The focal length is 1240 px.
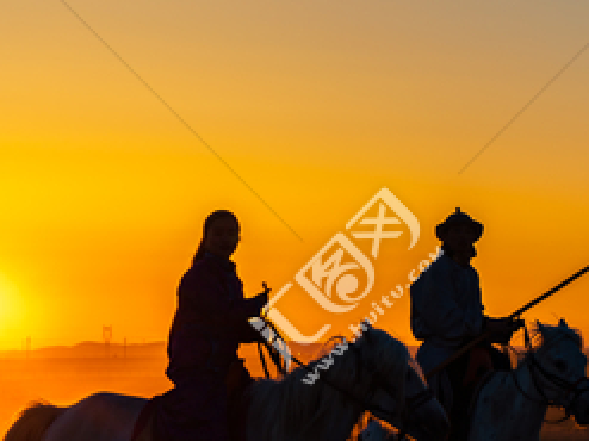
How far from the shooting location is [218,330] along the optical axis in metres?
8.52

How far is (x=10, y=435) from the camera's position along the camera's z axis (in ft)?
30.9

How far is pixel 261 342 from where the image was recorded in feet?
28.3

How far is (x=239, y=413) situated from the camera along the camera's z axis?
8.64 meters

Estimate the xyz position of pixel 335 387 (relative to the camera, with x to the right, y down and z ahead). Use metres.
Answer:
(0.28, 1.16, 8.55)

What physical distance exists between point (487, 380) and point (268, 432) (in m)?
3.46

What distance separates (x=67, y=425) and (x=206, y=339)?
1.37 m

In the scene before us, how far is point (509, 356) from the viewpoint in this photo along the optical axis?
11.9 metres

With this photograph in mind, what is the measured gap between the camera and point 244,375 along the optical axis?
28.9ft

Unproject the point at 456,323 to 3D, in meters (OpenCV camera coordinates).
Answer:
(1.52, 0.96, 11.54)

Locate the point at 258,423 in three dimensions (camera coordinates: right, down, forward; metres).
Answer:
(-0.25, 1.43, 8.68)

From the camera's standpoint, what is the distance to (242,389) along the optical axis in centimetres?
872

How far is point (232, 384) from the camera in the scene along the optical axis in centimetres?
866

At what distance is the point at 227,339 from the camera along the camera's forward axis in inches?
338
